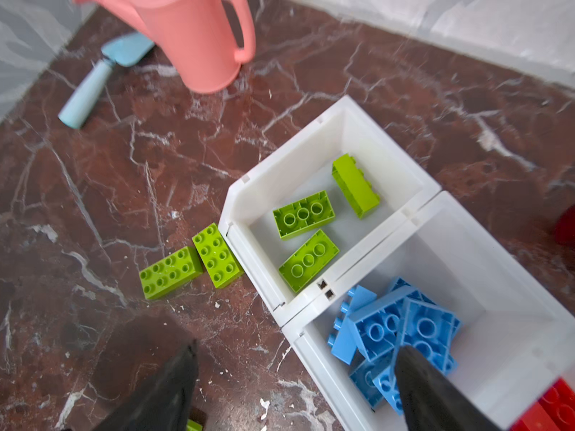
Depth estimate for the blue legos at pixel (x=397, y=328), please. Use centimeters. 19.9 centimeters or so.
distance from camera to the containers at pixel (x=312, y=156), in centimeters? About 26.5 centimeters from the camera.
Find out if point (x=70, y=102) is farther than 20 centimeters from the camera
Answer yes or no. Yes.
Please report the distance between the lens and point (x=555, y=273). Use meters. Estimated at 0.236 meters.
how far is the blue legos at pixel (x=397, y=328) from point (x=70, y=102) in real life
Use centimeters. ~50.3 centimeters
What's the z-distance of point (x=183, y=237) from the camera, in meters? It's 0.309 meters away.
